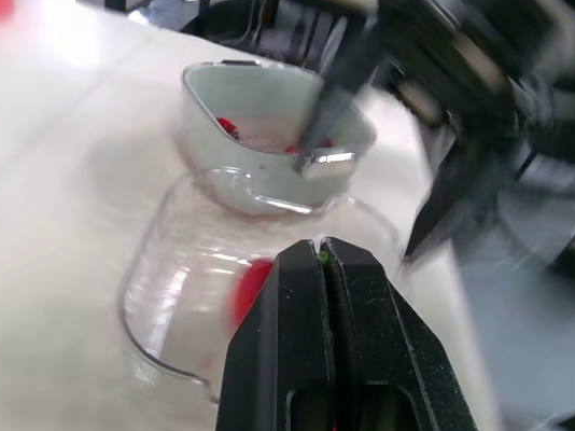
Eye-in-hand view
Prompt: Please compare the colander at (266, 161) and the point at (107, 402) and say which is nearer to the camera. Reply in plain English.
Response: The closer one is the point at (107, 402).

Prompt: What's the depth of the point at (278, 144) in this frame (metres)? Reply in plain English.
Response: Depth: 0.420 m.

Prompt: Depth to the point at (111, 412), please. Measure in metres. Reply in plain English.
Response: The camera is 0.214 m from the point at (111, 412).

Prompt: At what distance from the camera does the point at (42, 334) appear (metres)? Reply in plain English.
Response: Estimated at 0.236 m.

